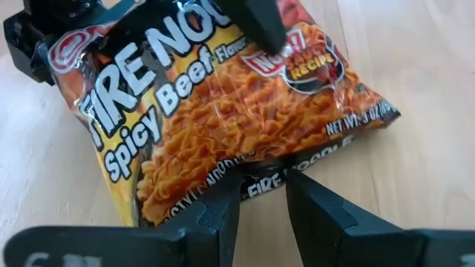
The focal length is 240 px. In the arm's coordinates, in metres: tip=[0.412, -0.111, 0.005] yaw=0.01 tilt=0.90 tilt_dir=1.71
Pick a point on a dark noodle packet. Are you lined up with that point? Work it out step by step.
Dark noodle packet: at (222, 111)
Where the gripper would land, going straight down: (261, 178)
Error right in the image ≈ -0.012 m
Error up in the image ≈ 0.015 m
Image right, in the arm's axes = (cos(yaw), sin(yaw)) = (cos(0.01), sin(0.01)) = (1.000, 0.010)
Image up, in the arm's axes = (-sin(yaw), cos(yaw)) = (-0.010, 1.000)
Move = error right · image right + error up · image up = -0.012 · (1.000, 0.010) + 0.015 · (-0.010, 1.000) = (-0.012, 0.015) m
Goal = tip + move = (0.412, -0.111) + (-0.012, 0.015) = (0.400, -0.096) m
Length of the move = √((-0.012)² + 0.015²) = 0.019 m
Lined up (within 0.02 m)? 0.019 < 0.02, so yes
